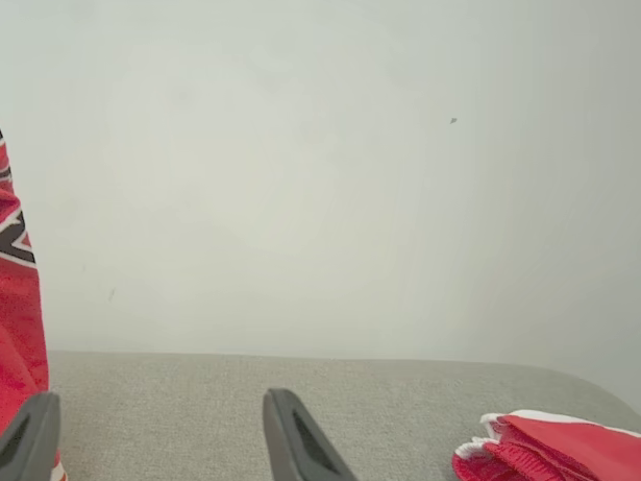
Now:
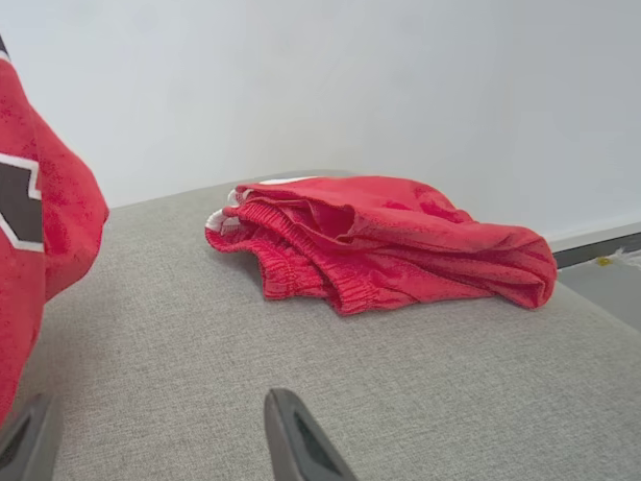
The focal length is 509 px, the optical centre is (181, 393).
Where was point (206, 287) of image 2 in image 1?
out of view
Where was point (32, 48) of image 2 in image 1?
[284, 189]
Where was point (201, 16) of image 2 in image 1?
[462, 187]
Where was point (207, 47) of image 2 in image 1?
[459, 217]
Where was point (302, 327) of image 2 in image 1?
out of view
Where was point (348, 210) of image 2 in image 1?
out of view
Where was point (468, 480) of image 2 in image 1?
out of view
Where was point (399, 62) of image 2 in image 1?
out of view
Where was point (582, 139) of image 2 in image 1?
out of view
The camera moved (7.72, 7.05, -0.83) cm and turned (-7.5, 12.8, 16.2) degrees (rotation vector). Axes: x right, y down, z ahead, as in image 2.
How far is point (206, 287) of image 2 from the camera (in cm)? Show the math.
Same point in image 1: out of view, so can't triangulate
Depth by eye ≈ 32.9 cm
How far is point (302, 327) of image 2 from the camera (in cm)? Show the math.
Same point in image 1: out of view, so can't triangulate
Depth by eye ≈ 29.0 cm
